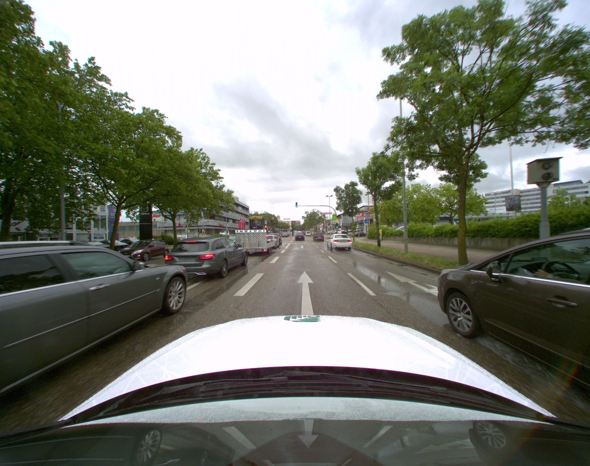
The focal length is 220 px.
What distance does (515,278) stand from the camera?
2.30 metres

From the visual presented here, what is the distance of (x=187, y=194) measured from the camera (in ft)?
68.9

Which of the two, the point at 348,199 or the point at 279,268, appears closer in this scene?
the point at 279,268

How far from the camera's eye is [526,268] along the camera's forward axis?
2.36m

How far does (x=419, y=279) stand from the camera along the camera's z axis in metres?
6.91

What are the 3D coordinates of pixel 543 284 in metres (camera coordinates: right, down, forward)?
(2.38, 0.51, 2.15)

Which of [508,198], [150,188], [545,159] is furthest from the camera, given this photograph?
[150,188]

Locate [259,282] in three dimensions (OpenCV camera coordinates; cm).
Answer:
(-124, 158, 691)

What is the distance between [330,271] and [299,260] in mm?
3672

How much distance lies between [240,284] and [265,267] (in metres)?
3.27

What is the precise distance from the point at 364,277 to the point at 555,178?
525 cm

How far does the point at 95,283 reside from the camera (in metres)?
2.71

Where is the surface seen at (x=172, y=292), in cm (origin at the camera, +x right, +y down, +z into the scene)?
(-250, 119, 437)

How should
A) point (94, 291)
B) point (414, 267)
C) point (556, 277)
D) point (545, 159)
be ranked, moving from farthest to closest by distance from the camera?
point (414, 267)
point (545, 159)
point (94, 291)
point (556, 277)

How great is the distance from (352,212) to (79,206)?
2574cm

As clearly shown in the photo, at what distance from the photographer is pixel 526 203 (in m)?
11.8

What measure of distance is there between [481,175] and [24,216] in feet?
107

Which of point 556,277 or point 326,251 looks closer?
point 556,277

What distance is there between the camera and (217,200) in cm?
2812

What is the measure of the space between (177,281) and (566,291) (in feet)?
17.8

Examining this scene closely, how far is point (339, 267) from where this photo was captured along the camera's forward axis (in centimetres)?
964

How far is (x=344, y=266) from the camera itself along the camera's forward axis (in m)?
9.89

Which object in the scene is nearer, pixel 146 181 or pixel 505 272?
pixel 505 272
